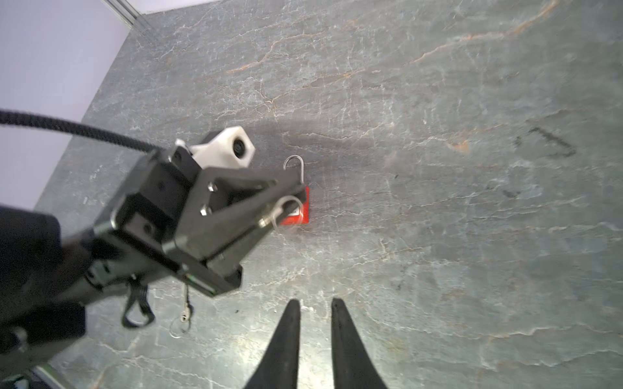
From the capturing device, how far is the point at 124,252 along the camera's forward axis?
137 millimetres

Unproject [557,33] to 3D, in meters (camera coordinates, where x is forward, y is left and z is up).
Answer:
(0.254, -0.283, 0.168)

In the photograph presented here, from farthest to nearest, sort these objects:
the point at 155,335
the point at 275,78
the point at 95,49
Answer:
the point at 95,49 > the point at 275,78 > the point at 155,335

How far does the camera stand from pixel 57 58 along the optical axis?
20.51 inches

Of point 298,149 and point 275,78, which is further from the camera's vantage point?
point 275,78

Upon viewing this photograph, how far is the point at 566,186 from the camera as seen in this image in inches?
8.22

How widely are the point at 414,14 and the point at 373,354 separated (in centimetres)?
41.9

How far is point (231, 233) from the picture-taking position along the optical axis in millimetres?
138

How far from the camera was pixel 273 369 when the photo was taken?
59mm

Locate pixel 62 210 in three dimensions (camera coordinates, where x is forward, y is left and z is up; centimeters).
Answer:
(44.2, 51.2, -4.4)

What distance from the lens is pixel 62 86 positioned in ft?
1.739

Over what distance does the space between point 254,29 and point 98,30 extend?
0.489 m

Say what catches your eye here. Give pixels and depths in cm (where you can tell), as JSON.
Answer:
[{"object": "thin wire ring", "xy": [291, 199]}, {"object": "loose ring", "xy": [180, 325]}, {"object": "worktop", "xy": [438, 100], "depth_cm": 27.2}]

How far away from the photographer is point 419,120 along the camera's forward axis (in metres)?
0.272

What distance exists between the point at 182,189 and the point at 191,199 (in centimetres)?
1.4

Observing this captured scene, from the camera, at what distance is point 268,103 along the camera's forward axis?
35.7 centimetres

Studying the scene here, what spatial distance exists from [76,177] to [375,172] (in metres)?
0.613

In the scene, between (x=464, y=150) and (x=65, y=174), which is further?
(x=65, y=174)
